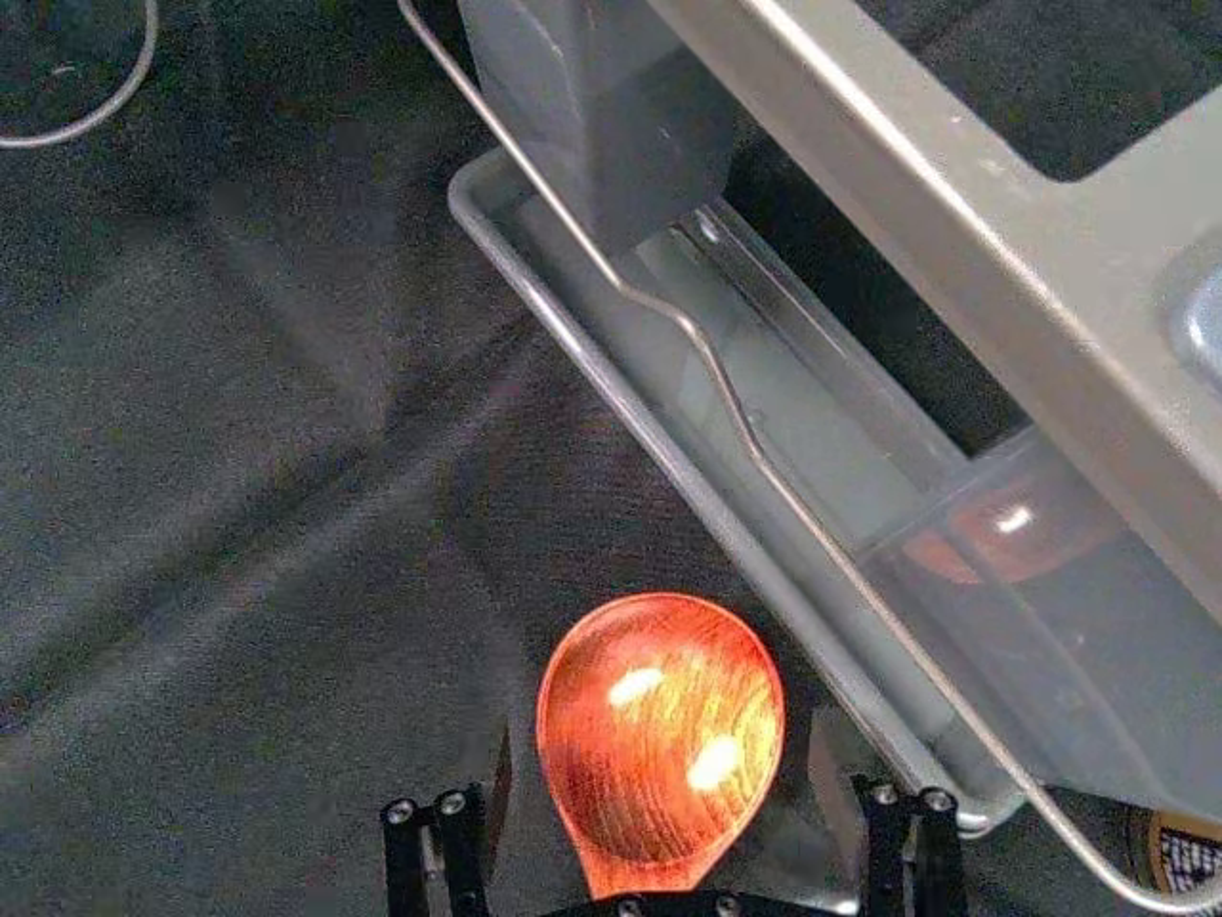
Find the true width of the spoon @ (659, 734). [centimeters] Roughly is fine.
Roughly 6 centimeters.
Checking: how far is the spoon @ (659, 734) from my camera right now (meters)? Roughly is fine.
Roughly 0.19 meters.
